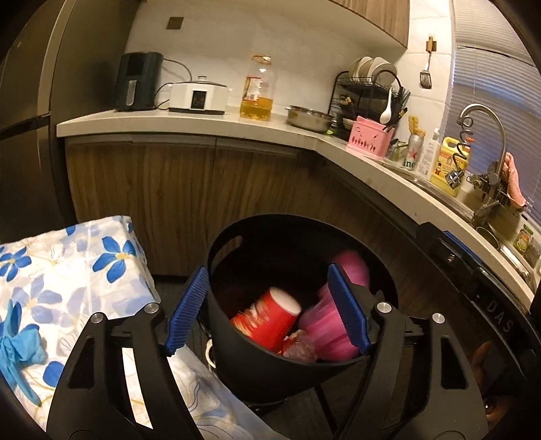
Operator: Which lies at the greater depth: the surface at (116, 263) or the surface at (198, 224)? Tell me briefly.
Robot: It's the surface at (198, 224).
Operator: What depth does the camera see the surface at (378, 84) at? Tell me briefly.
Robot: Estimated at 77.5 centimetres.
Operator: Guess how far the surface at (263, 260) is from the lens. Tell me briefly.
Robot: 32.2 centimetres from the camera.
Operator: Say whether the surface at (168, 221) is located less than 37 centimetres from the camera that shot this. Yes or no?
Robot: No
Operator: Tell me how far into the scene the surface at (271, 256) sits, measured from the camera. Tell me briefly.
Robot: Depth: 32.4 centimetres.
